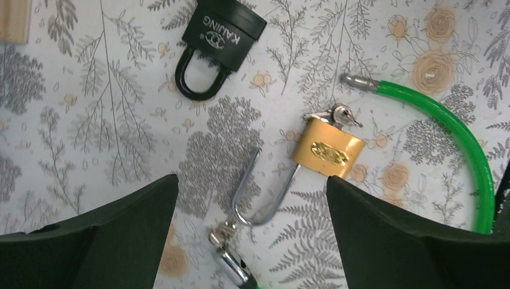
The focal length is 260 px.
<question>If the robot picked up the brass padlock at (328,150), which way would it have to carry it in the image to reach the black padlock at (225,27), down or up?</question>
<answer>up</answer>
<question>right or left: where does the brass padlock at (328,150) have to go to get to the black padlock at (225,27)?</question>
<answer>left</answer>
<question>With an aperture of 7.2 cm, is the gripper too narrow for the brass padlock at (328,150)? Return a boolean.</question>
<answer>false</answer>
